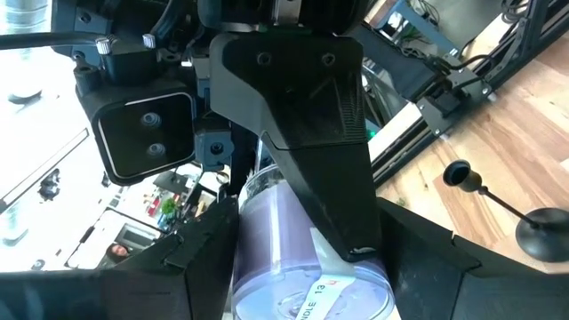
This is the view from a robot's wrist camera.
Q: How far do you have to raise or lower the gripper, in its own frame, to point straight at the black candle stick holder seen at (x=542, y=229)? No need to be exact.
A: Down: 0.14 m.
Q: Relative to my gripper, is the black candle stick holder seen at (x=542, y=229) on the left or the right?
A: Right.
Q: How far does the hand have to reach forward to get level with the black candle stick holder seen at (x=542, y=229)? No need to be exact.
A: ~0.21 m.
